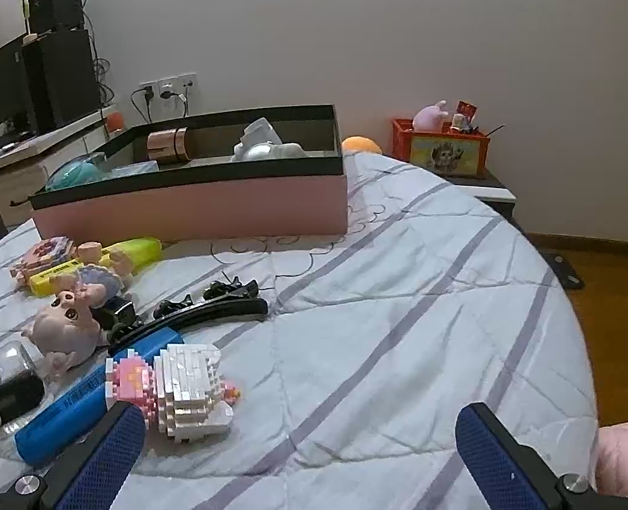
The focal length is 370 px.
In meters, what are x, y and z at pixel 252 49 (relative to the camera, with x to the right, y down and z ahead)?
(-0.214, -0.765, 1.207)

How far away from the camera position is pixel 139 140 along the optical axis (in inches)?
17.78

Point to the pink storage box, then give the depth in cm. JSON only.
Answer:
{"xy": [197, 201], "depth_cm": 26.2}

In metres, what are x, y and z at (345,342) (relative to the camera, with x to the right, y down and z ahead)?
(0.016, 0.042, 0.177)

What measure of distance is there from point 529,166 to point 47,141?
5.947 feet

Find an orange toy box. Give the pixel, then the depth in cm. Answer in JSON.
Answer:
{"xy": [449, 147], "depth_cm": 117.1}

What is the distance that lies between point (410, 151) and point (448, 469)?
1.191 metres

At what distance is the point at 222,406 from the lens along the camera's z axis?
14.0 centimetres

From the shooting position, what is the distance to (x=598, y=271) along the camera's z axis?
141.1 centimetres

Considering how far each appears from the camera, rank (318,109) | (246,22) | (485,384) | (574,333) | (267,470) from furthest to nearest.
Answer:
(246,22) > (318,109) > (574,333) > (485,384) > (267,470)

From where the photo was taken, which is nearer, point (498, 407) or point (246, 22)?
point (498, 407)

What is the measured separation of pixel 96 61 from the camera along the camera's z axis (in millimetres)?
1185

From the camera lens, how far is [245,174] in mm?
252

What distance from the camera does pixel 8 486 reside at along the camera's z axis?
0.324 ft

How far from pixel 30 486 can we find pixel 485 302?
21.7 cm

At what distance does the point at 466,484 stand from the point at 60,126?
1.418 meters

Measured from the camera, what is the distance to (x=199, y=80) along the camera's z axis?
1267mm

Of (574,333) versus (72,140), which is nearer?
(574,333)

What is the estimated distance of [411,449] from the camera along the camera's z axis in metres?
0.124
